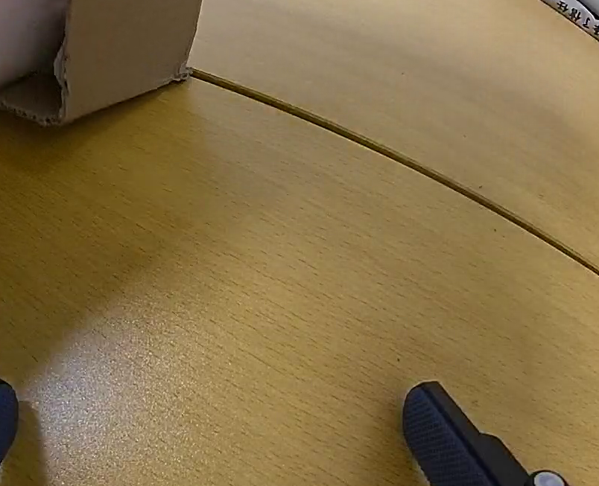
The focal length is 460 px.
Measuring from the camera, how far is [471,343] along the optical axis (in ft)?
0.46

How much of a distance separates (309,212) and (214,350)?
0.06 metres

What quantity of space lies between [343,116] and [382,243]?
6.9cm

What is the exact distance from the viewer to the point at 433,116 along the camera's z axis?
211mm

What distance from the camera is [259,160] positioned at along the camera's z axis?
0.17 metres

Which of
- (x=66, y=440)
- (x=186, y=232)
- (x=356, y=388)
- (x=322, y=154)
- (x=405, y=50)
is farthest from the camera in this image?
(x=405, y=50)

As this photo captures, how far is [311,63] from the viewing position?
0.732 feet

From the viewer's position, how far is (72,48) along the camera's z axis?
135 millimetres

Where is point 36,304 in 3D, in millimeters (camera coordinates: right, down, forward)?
(-78, 19, 121)

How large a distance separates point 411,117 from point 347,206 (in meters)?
0.07

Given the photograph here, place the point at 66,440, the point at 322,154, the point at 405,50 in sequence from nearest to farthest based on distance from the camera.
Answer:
the point at 66,440, the point at 322,154, the point at 405,50

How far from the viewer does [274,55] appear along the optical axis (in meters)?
0.22

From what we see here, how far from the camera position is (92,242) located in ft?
0.45

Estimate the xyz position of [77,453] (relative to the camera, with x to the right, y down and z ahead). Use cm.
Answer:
(-5.4, 5.4, 9.8)

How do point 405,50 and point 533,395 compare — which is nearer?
point 533,395

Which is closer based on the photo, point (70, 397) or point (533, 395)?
point (70, 397)

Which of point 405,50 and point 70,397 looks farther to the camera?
point 405,50

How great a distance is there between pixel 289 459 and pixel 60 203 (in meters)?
0.11

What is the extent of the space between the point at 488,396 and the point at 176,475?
93 mm

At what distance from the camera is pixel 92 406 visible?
0.350 ft

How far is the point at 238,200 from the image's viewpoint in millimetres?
158

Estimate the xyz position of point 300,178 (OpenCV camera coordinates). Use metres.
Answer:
(0.001, -0.024, 0.170)

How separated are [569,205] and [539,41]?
0.681ft
